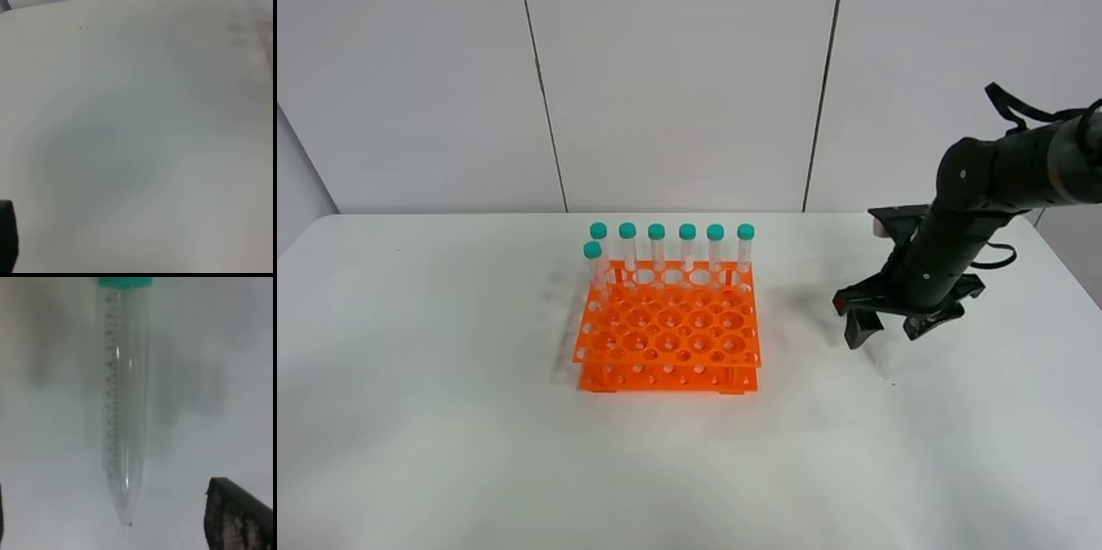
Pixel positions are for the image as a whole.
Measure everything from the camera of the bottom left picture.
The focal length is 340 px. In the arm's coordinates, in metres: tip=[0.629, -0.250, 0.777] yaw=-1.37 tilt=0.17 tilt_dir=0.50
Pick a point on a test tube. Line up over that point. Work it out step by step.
Test tube: pixel (125, 391)
Going straight down, the gripper lands at: (104, 457)
Offset right in the image ≈ 0.010 m
Offset up in the image ≈ 0.032 m
Image right, in the arm's axes = (cos(yaw), sin(yaw)) = (cos(-1.37), sin(-1.37)) = (0.199, -0.980)
Image up, in the arm's axes = (-sin(yaw), cos(yaw)) = (0.980, 0.199)
Move = offset right × image right + offset up × image up = 0.010 × (0.199, -0.980) + 0.032 × (0.980, 0.199) = (0.033, -0.003) m
Goal = tip + move = (0.629, -0.250) + (0.033, -0.003) = (0.662, -0.253) m
Distance to move = √(0.033² + (-0.003)²) = 0.033 m
Lined up before moving (within 0.02 m)? 0.033 ≥ 0.02, so no
